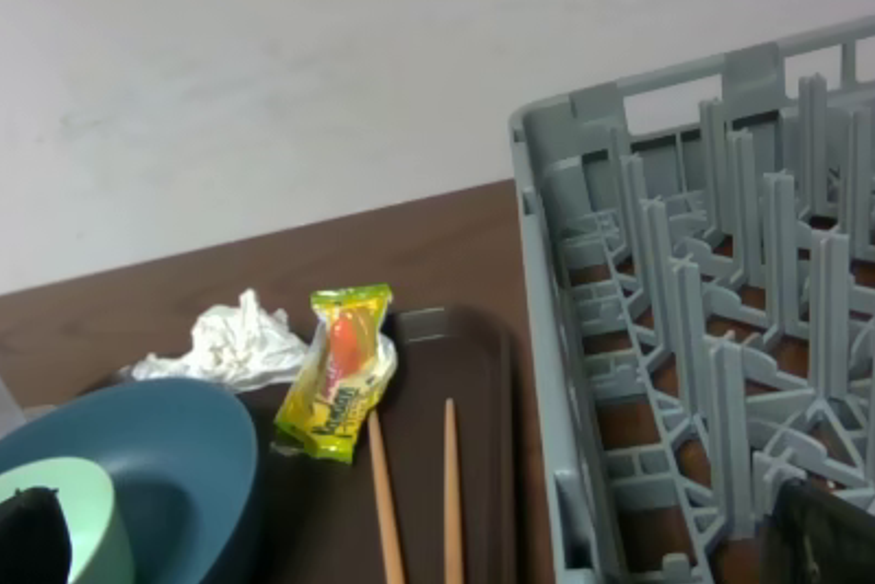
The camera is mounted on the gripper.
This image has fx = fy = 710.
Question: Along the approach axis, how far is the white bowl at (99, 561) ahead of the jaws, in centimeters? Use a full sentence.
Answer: Along the tool axis, the white bowl at (99, 561) sits beyond the tool tip by 14.4 centimeters.

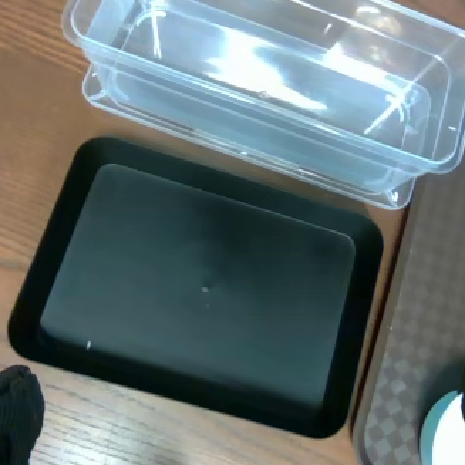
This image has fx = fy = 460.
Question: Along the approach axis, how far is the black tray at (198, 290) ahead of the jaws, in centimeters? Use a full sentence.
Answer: Along the tool axis, the black tray at (198, 290) sits beyond the tool tip by 26.3 centimeters.

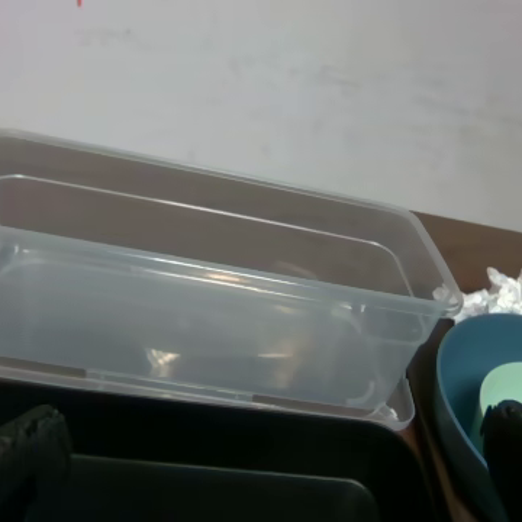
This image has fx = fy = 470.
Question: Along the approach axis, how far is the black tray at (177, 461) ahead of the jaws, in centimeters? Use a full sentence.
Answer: Along the tool axis, the black tray at (177, 461) sits beyond the tool tip by 11.0 centimeters.

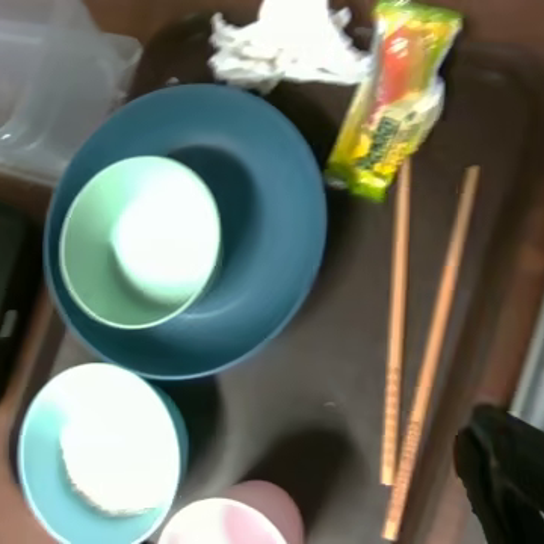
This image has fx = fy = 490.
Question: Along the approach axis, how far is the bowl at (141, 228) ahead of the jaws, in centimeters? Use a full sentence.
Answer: Along the tool axis, the bowl at (141, 228) sits beyond the tool tip by 28.7 centimeters.

